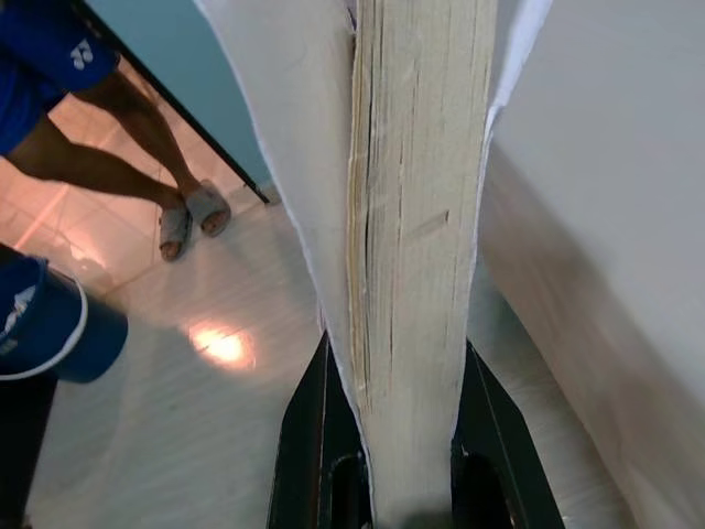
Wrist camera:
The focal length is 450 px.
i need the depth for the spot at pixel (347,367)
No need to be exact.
Depth: 7 cm.
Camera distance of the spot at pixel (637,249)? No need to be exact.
Looks like 31 cm.
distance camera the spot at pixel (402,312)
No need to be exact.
The depth is 6 cm.
